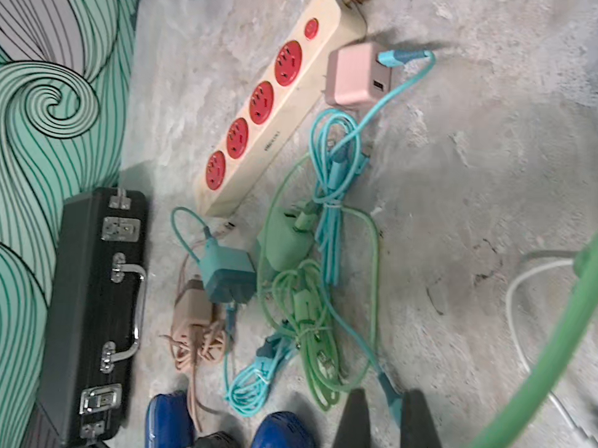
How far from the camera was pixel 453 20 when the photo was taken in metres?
0.26

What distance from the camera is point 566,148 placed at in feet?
0.65

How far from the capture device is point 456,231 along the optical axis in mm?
247

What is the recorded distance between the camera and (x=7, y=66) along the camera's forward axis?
2.377 feet

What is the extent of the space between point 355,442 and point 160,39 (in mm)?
702

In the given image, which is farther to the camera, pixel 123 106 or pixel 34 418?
pixel 123 106

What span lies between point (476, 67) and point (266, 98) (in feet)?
0.63

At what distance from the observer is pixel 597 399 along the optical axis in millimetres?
184

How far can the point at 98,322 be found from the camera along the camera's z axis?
0.60 m

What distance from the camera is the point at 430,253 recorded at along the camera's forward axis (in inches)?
10.31

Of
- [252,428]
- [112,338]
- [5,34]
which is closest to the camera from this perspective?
[252,428]

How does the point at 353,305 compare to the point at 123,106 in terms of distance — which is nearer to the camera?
the point at 353,305

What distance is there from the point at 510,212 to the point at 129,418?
0.57 meters

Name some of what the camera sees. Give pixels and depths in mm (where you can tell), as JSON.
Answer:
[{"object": "power strip", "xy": [279, 95], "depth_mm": 360}, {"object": "adapter", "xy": [357, 75], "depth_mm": 290}, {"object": "thick green cable", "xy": [547, 369]}]

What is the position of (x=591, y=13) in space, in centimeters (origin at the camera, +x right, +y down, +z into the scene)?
(15.7, -10.5, 18.8)

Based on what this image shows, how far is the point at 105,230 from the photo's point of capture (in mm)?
601

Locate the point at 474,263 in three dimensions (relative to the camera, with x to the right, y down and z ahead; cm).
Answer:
(10.6, 2.2, 23.7)

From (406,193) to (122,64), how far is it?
27.96 inches
